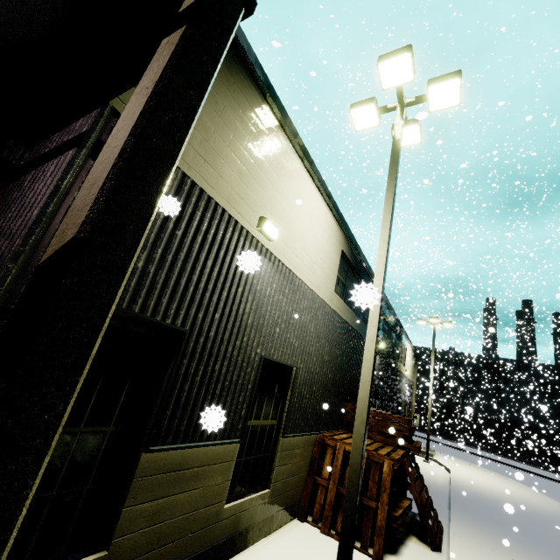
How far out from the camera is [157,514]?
3611 mm

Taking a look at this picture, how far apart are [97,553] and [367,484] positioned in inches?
235

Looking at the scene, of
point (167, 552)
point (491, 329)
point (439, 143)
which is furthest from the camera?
point (491, 329)

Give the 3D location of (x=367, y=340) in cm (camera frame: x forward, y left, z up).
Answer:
(496, -154, -108)

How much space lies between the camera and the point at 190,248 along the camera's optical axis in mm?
3936

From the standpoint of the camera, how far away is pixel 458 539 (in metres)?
7.33

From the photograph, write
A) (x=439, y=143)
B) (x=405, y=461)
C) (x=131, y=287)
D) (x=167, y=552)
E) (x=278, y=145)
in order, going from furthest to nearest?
1. (x=405, y=461)
2. (x=278, y=145)
3. (x=439, y=143)
4. (x=167, y=552)
5. (x=131, y=287)

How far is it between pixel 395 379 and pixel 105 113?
19.5m

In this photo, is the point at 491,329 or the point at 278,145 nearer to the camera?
the point at 278,145

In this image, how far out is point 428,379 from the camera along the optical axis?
188ft

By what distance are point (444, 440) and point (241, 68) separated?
48.1 m

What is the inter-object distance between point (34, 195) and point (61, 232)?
236 centimetres

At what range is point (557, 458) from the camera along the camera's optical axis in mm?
44688

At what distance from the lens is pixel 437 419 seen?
53594 mm

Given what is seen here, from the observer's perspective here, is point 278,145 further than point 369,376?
Yes

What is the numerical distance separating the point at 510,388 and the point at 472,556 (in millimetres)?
59059

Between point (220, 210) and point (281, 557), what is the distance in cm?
639

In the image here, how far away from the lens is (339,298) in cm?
894

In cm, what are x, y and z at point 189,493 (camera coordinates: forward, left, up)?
(404, 131, -307)

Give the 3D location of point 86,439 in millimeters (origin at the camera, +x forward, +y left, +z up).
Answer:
(3018, 2089, -1721)

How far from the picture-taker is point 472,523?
8.77 meters

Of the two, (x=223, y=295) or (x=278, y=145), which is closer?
(x=223, y=295)

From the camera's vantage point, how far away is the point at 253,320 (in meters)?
5.20
